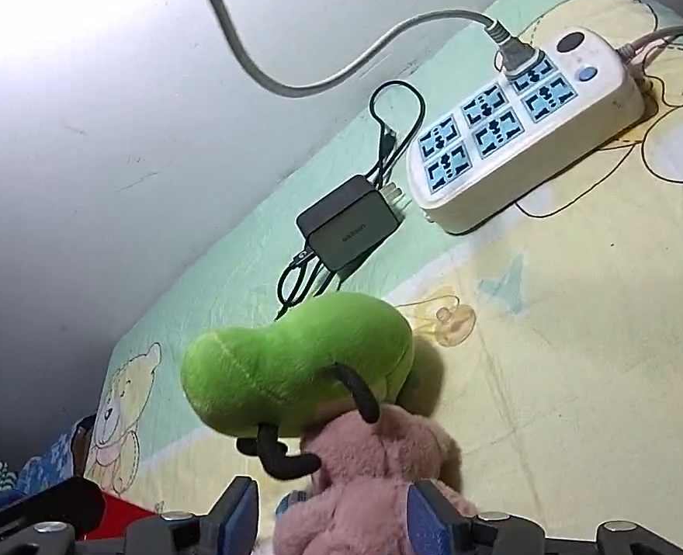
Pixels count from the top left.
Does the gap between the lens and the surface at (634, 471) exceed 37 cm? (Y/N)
N
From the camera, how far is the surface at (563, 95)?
Roughly 32.4 cm.
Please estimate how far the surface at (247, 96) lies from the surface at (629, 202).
They're about 40.9 cm apart.
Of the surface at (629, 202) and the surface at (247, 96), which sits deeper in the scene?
The surface at (247, 96) sits farther back.
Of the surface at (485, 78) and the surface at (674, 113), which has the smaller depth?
The surface at (674, 113) is closer to the camera.
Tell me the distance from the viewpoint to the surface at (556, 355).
27.4 cm or so.
